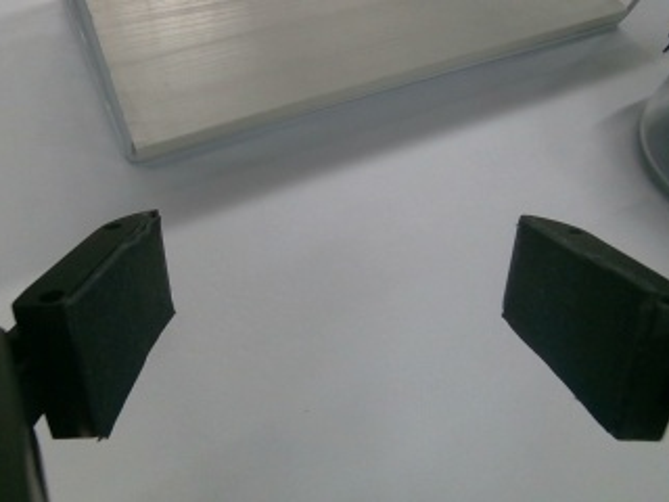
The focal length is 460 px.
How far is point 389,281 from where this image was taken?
0.790 feet

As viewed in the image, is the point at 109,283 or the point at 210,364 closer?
the point at 109,283

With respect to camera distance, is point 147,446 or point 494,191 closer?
point 147,446

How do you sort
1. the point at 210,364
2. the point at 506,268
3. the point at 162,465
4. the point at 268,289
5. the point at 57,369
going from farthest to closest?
the point at 506,268
the point at 268,289
the point at 210,364
the point at 162,465
the point at 57,369

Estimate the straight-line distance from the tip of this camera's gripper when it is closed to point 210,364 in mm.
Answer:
124

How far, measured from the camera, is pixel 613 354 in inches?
3.22

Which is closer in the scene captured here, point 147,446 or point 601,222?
point 147,446

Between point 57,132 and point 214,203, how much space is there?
102 mm

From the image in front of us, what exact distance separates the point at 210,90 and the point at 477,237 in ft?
0.58

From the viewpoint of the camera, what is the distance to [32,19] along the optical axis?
28.5 centimetres

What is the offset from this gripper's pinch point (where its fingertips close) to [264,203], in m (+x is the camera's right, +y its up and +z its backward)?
(-0.037, 0.021, -0.142)

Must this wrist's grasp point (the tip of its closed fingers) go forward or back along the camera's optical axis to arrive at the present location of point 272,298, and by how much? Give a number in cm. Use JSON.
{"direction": "forward", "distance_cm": 11.7}

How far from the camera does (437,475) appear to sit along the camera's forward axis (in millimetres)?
199

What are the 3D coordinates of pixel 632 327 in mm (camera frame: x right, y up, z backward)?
(49, -13, -78)

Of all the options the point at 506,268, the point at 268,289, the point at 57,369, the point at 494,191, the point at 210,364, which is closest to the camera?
the point at 57,369

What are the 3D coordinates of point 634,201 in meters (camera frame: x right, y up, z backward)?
(0.191, 0.031, -0.300)

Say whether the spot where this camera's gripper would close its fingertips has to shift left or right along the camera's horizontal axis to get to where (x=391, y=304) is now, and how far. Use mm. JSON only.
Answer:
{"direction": "right", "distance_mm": 31}

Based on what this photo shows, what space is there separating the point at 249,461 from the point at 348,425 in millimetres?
45

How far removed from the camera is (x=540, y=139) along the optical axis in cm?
31.3

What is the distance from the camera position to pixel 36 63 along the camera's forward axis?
0.883ft

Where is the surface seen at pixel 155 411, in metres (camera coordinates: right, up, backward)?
(-0.077, -0.069, -0.191)

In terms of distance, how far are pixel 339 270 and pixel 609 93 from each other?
0.26m

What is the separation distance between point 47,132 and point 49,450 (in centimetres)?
17.2

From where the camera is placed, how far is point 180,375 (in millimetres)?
199

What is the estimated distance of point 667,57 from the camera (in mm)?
378

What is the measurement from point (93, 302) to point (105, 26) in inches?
10.74

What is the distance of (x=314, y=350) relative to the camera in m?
0.21
